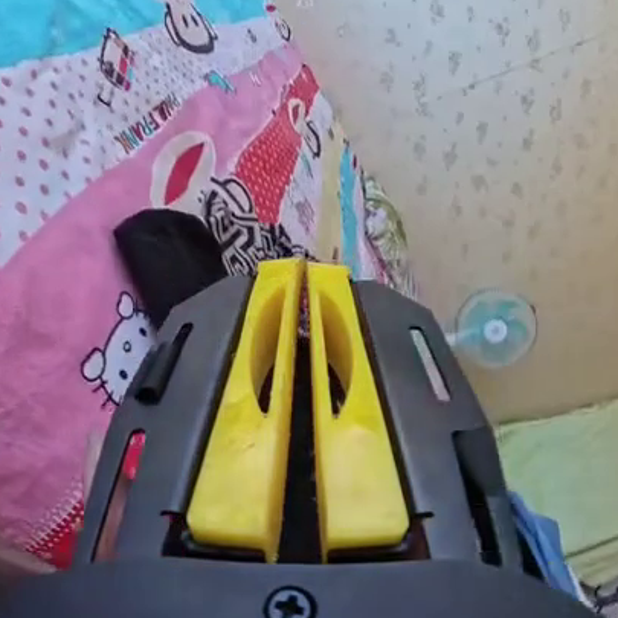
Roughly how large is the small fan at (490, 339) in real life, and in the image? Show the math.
Actual size: about 33.7 cm
Edge pixels: (480, 366), (510, 294)
Size in pixels = sqrt((510 - 480)^2 + (366 - 294)^2) = 78 px
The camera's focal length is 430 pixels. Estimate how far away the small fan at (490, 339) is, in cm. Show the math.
Depth = focal length * actual size / size in pixels = 430 * 33.7 / 78 = 185.8 cm
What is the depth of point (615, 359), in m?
2.12
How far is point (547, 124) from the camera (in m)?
1.51
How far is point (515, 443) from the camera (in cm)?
236.5
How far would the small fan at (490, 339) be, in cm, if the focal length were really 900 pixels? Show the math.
Depth = focal length * actual size / size in pixels = 900 * 33.7 / 78 = 388.8 cm
